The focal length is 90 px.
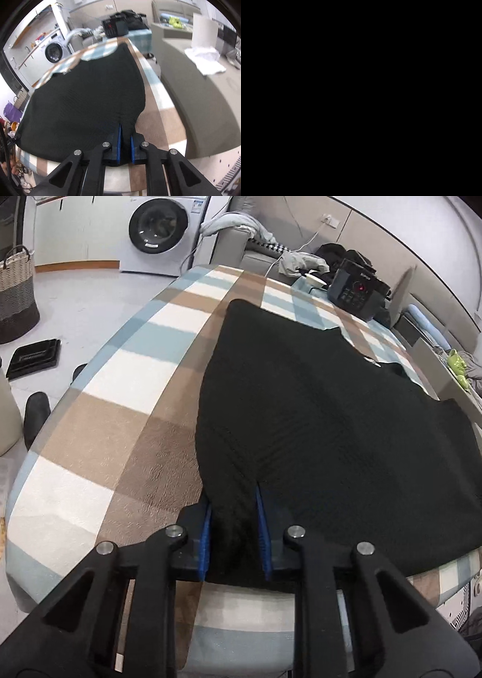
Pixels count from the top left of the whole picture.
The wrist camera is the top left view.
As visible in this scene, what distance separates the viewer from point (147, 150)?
71 mm

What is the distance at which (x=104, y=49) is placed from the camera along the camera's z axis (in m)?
0.424

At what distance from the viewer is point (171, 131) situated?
13.2 cm

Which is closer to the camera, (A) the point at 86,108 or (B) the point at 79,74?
(A) the point at 86,108

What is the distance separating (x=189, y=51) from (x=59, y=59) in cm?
237.8

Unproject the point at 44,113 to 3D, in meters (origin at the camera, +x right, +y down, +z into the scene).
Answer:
(-0.245, 0.032, 0.206)

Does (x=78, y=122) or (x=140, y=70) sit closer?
(x=78, y=122)

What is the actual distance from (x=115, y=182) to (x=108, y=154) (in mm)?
86

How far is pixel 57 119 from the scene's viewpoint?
0.184m

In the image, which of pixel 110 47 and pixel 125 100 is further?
pixel 110 47

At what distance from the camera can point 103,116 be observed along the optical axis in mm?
168

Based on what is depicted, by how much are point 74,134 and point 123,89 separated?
0.137 m

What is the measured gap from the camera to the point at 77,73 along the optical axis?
0.290 metres

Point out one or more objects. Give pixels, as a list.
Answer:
- grey counter (195, 84)

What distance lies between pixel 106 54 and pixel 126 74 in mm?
239

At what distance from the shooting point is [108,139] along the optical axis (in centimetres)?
9.2

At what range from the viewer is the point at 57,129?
0.552 feet

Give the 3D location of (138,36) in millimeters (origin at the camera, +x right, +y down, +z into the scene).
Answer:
(160, -744, 820)
